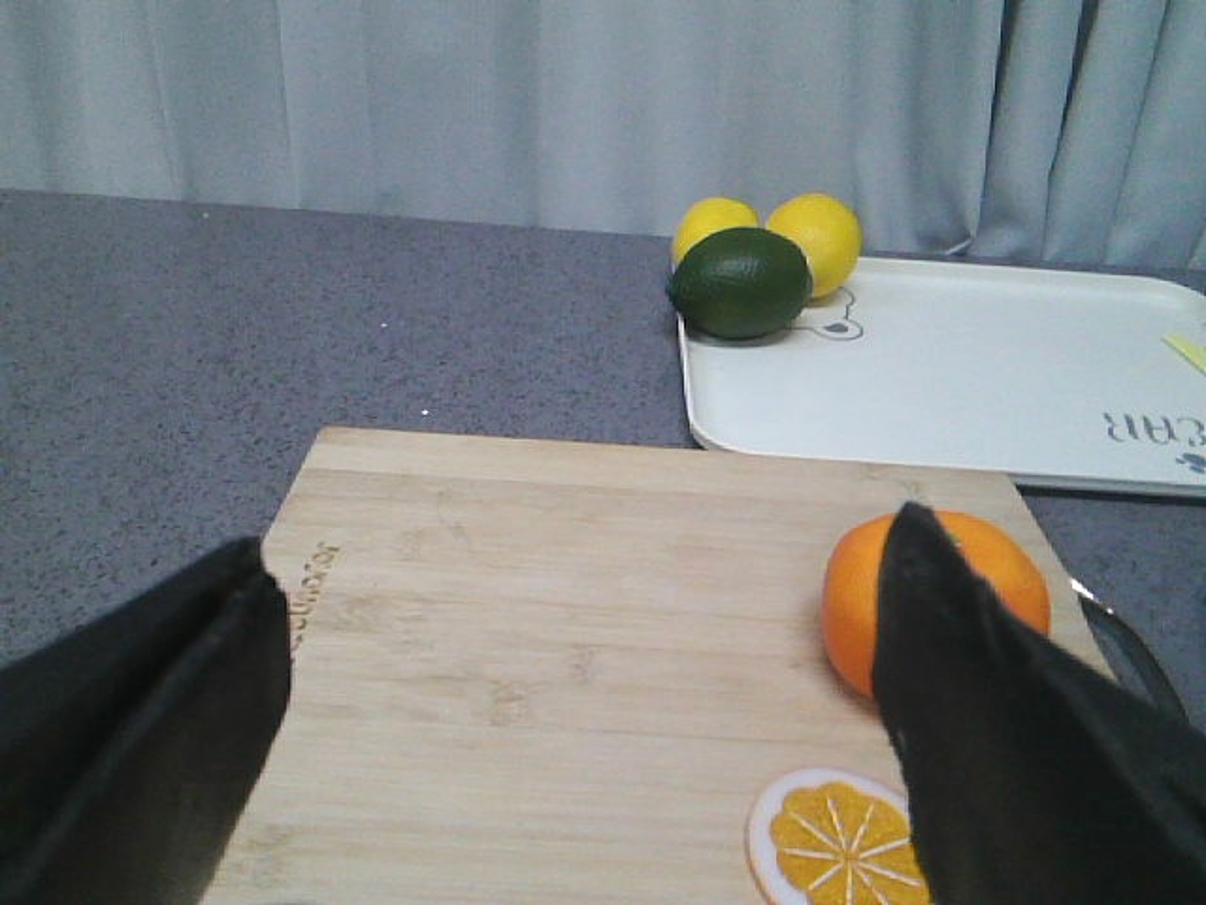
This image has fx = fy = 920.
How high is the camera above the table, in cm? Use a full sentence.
The camera is 26.4 cm above the table.

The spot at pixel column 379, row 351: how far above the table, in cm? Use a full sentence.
The spot at pixel column 379, row 351 is 0.0 cm above the table.

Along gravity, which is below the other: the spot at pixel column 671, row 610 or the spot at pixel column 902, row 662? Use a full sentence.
The one that's lower is the spot at pixel column 671, row 610.

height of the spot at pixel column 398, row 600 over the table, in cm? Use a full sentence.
Measured up from the table, the spot at pixel column 398, row 600 is at 1.7 cm.

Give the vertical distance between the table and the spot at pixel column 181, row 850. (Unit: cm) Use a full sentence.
Measured up from the table, the spot at pixel column 181, row 850 is at 18.7 cm.

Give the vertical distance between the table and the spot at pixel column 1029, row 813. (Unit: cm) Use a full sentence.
Relative to the table, the height of the spot at pixel column 1029, row 813 is 19.7 cm.

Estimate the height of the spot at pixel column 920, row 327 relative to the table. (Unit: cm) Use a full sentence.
Relative to the table, the height of the spot at pixel column 920, row 327 is 0.0 cm.

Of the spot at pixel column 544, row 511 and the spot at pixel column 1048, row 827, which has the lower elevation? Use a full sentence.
Of the spot at pixel column 544, row 511 and the spot at pixel column 1048, row 827, the spot at pixel column 544, row 511 is lower.

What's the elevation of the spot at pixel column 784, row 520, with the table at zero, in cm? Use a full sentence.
Relative to the table, the height of the spot at pixel column 784, row 520 is 1.6 cm.

